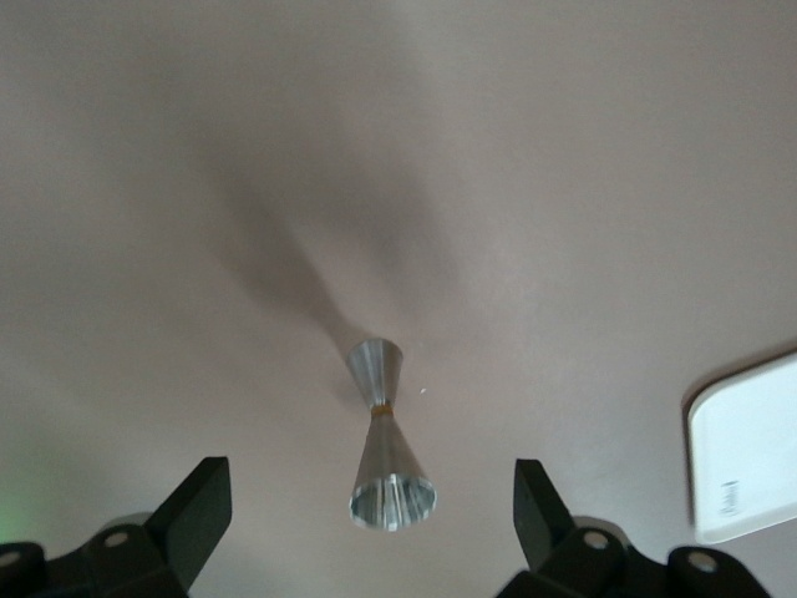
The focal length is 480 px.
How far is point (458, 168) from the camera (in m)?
0.273
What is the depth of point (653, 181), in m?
0.295
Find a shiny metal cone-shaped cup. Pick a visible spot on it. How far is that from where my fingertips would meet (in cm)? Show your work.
Where the fingertips would meet: pixel (372, 486), depth: about 16.4 cm
Shiny metal cone-shaped cup: pixel (394, 495), depth: about 26.5 cm
Ahead = object depth - fingertip depth = 26.5 - 16.4 = 10.1 cm
Right of the fingertips: about 0.6 cm
Down from the fingertips: about 4.3 cm
Distance = sqrt(ahead^2 + right^2 + down^2) = sqrt(10.1^2 + 0.6^2 + 4.3^2) = 11.0 cm
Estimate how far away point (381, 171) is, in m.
0.268
